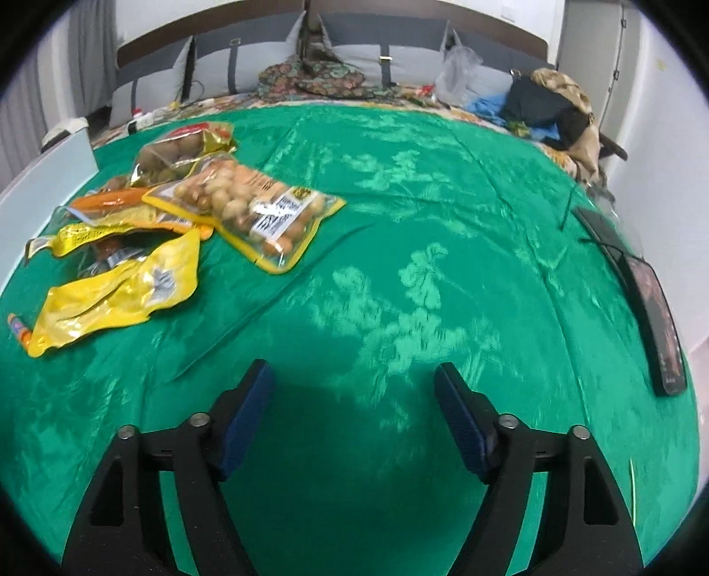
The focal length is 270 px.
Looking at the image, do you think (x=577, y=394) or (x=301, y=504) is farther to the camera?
(x=577, y=394)

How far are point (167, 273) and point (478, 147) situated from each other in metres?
0.432

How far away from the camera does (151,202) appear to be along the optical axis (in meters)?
0.163

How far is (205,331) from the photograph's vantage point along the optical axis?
13.5 cm

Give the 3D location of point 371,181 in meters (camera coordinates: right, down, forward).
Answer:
(0.018, -0.105, 0.240)

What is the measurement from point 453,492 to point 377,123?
0.453 meters

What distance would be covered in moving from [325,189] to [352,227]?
5.9 cm

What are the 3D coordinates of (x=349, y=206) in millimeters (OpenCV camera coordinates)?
(-2, -70, 212)

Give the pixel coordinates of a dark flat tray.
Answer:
[652,305]

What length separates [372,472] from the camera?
3.86 inches

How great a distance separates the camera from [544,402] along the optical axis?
0.381ft

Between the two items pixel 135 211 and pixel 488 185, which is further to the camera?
pixel 488 185

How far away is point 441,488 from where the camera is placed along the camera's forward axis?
9.3cm

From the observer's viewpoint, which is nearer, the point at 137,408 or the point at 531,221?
the point at 137,408

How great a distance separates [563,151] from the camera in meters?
0.728

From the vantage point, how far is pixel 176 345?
0.127 meters

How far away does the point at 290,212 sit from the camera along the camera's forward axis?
0.176 meters

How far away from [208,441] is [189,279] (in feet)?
0.338
